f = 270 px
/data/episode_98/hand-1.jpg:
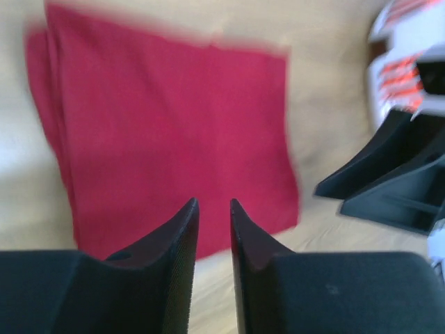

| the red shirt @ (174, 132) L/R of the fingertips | Left |
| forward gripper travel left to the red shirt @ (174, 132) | 0.115 meters |
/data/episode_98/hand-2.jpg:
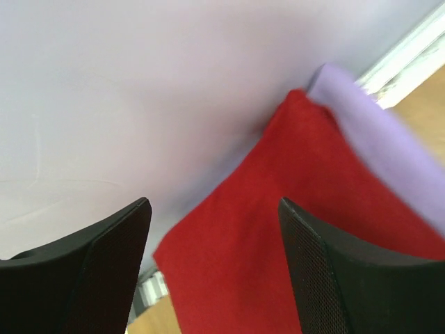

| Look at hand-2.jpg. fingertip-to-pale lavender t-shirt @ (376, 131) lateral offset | Right 0.104 meters |
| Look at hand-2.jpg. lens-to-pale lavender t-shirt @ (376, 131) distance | 0.174 meters |
